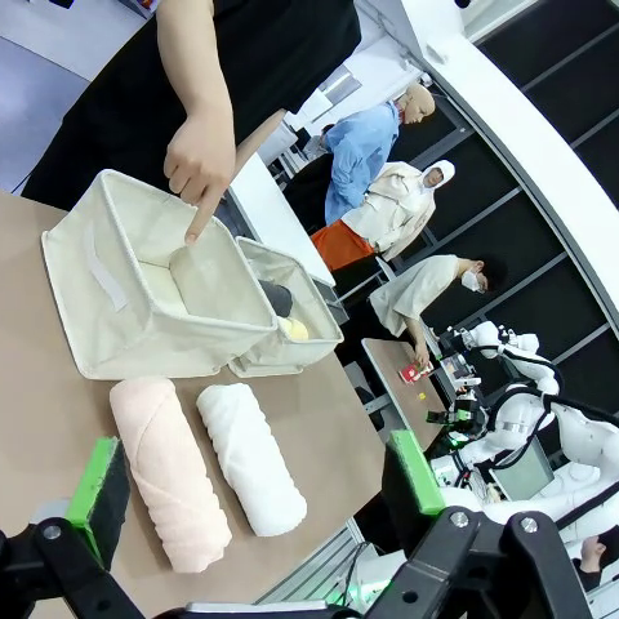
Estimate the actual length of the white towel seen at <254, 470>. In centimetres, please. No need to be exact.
21 cm
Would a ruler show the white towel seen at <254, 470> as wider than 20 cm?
no
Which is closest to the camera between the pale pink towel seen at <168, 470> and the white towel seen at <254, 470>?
the pale pink towel
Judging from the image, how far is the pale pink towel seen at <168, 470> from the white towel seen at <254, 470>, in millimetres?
153 mm
